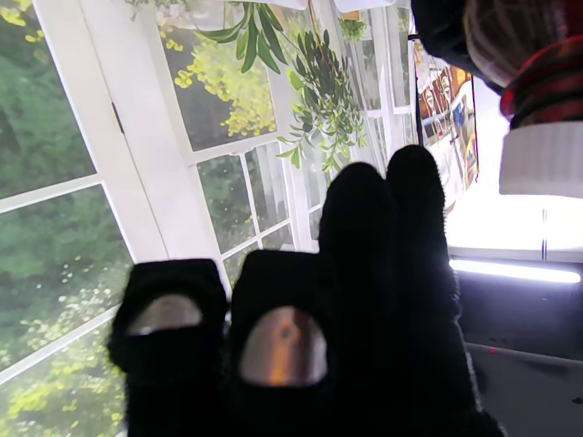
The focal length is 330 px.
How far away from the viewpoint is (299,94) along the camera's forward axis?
27.86 inches

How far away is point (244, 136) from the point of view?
59.7 cm

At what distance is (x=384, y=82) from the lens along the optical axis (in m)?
1.09

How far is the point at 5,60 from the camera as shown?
14.01 inches

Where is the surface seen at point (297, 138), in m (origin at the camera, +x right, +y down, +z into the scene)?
(0.014, -0.173, 0.714)

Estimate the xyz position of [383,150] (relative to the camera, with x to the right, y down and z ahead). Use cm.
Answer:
(31.2, -23.1, 109.6)

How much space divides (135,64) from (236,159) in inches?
8.00

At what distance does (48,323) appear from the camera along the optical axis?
408 millimetres

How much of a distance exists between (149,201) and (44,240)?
0.13 metres

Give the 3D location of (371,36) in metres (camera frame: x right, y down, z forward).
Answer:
(0.251, -0.570, 1.015)

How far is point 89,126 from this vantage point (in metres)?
0.42

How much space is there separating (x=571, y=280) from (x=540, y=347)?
672mm

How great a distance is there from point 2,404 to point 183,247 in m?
0.26

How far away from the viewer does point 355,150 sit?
94.1cm

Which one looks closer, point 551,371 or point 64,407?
point 64,407

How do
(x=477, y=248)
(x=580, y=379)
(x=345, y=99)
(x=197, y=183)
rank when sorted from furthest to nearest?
1. (x=477, y=248)
2. (x=580, y=379)
3. (x=345, y=99)
4. (x=197, y=183)

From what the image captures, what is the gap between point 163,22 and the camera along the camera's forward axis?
464mm

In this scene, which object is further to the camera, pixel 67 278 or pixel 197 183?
pixel 197 183

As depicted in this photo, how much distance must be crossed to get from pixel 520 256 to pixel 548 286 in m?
0.38

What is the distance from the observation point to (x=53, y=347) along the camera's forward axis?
41.4 centimetres

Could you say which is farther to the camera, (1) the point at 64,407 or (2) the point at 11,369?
(1) the point at 64,407

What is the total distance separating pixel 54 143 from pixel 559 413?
11.537 feet

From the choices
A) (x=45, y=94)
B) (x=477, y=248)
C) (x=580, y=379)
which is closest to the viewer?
(x=45, y=94)
